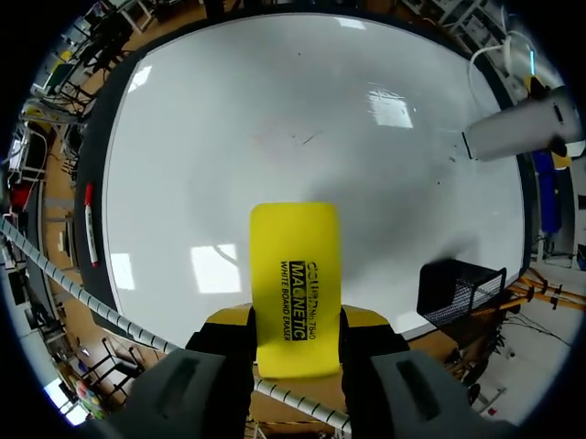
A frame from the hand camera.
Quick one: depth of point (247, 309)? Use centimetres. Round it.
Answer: 9 cm
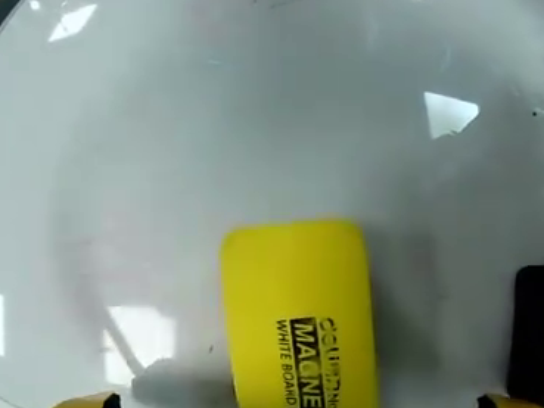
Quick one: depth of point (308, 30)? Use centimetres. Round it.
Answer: 17 cm
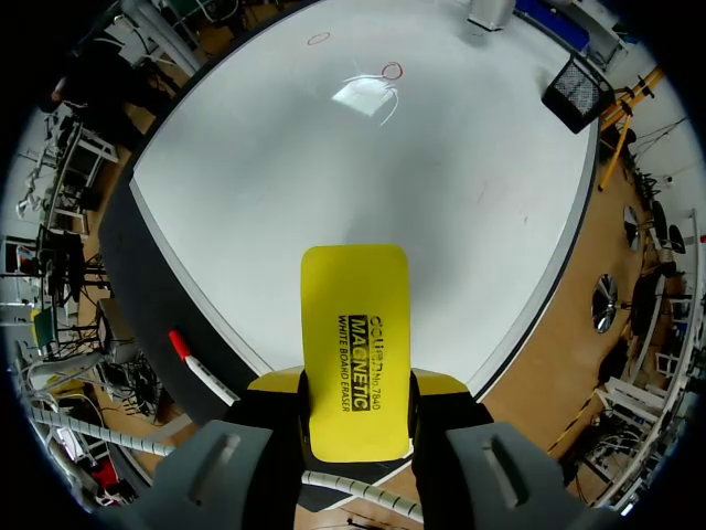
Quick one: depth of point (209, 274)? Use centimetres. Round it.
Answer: 21 cm
